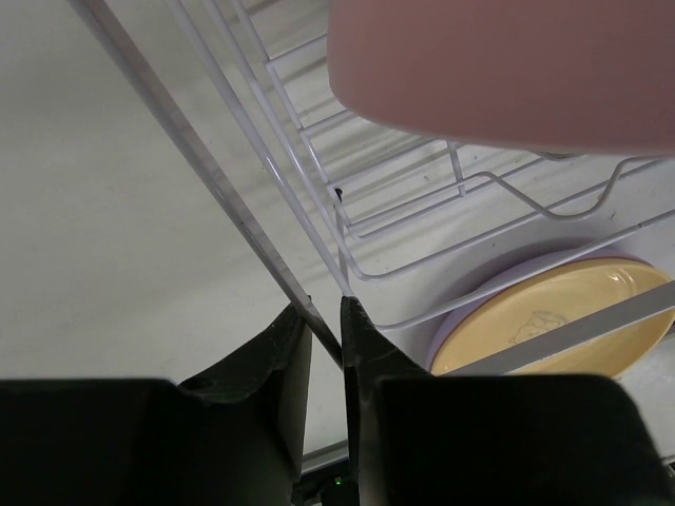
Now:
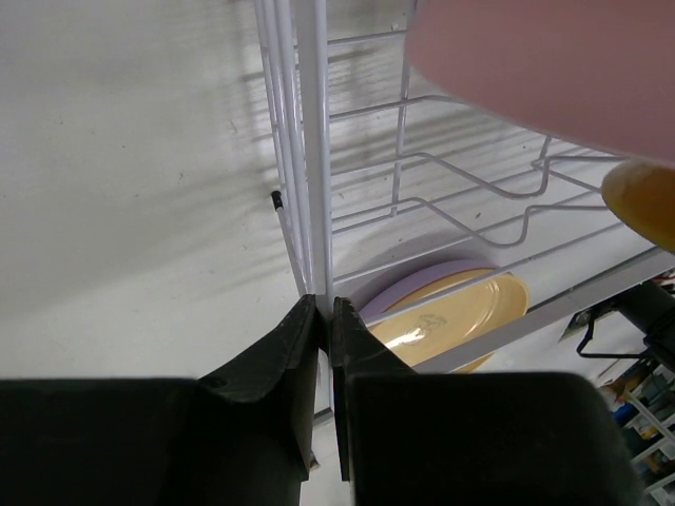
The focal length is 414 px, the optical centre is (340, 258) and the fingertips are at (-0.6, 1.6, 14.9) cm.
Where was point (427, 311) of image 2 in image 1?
[541, 307]
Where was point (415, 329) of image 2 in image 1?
[527, 328]
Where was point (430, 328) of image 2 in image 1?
[548, 327]
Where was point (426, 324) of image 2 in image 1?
[542, 322]
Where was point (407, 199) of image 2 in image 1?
[473, 176]
